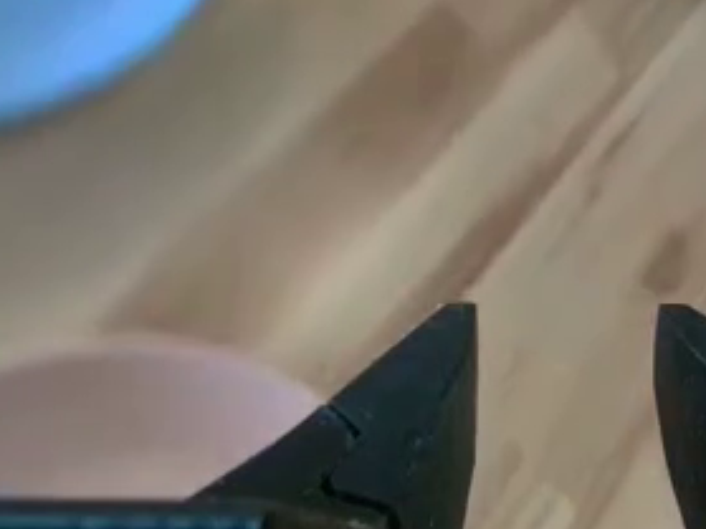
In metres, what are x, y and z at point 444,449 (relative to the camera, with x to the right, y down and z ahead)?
(0.008, 0.017, 0.075)

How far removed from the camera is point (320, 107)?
30.5 centimetres

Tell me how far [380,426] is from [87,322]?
0.693 ft

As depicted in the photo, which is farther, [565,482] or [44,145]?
[565,482]

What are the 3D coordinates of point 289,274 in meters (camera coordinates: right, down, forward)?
(-0.020, 0.003, 0.291)

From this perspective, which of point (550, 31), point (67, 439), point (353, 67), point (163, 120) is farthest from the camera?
point (550, 31)

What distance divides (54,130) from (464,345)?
0.22 metres

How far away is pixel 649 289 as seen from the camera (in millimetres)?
343

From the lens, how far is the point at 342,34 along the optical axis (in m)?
0.31

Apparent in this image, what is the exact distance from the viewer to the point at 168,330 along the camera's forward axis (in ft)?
0.90

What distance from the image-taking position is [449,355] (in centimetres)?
8.7

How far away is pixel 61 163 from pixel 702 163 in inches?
10.71

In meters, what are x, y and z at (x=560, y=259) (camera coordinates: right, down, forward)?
(0.085, -0.002, 0.330)

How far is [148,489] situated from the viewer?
0.870ft

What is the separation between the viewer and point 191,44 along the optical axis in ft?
0.96

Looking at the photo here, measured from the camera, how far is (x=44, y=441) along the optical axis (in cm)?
25.8

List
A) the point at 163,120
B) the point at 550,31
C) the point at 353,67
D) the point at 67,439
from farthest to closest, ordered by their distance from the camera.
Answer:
1. the point at 550,31
2. the point at 353,67
3. the point at 163,120
4. the point at 67,439

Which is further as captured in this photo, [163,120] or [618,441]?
[618,441]

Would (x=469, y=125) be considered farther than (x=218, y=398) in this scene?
Yes

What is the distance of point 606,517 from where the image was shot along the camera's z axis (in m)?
0.32

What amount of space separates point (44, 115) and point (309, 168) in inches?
3.36

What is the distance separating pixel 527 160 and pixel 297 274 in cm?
10.9

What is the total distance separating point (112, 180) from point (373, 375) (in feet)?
0.69
